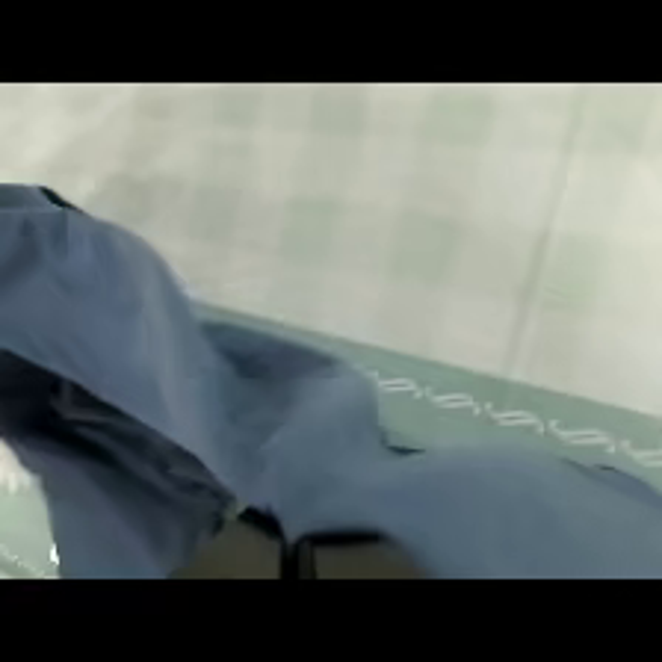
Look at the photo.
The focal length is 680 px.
Distance between pixel (480, 299) and pixel (226, 172) please
Answer in centimeters.
Answer:
20.8
Give me the range from the camera to pixel (459, 406). Answer in centimeters.
Answer:
39.6
Checking: how far is pixel (397, 341) from my camera right now (centimeters)?
Answer:
41.6
From pixel (202, 208), how far is pixel (503, 246) (centimeters)?
Answer:
22.2
I'd like the distance from the camera to pixel (226, 172). Answer in centimeters.
Answer:
48.6
Give me the direct distance from pixel (397, 341) to pixel (459, 406). Answer in centimeters.
Answer:
5.5
Tell me how far into the scene pixel (202, 208) sits, measured from the camera. Answer in centimeters.
Answer:
49.6
Compute the depth of pixel (480, 299) in camera coordinates. Answer in centimeters.
Answer:
38.9
